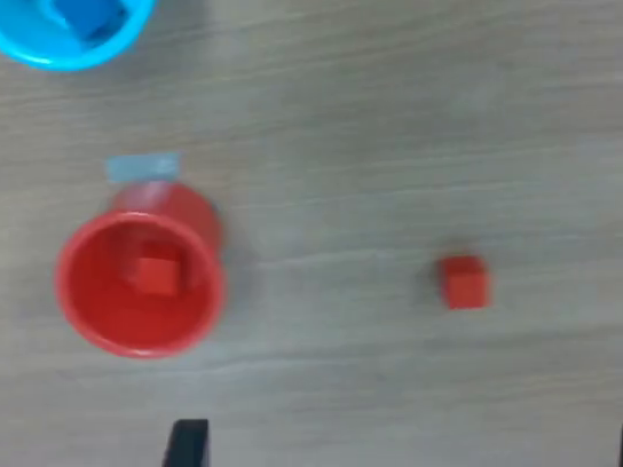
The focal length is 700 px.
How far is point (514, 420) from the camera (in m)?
0.512
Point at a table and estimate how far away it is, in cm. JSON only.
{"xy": [359, 147], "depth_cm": 43.4}
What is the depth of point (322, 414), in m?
0.515
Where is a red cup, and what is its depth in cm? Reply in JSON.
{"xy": [154, 274], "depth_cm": 44.3}
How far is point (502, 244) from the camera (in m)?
0.457
